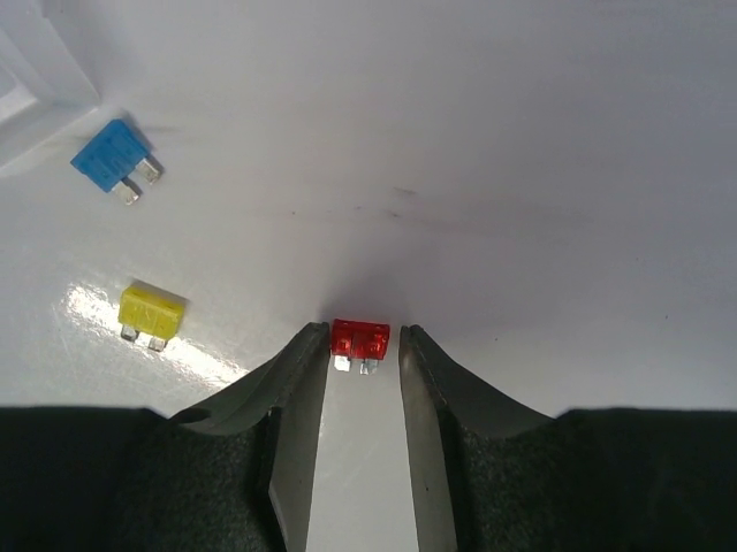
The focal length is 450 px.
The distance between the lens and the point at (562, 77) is 12.5 cm.
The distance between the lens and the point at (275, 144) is 13.0 cm.
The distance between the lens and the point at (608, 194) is 13.6 cm.
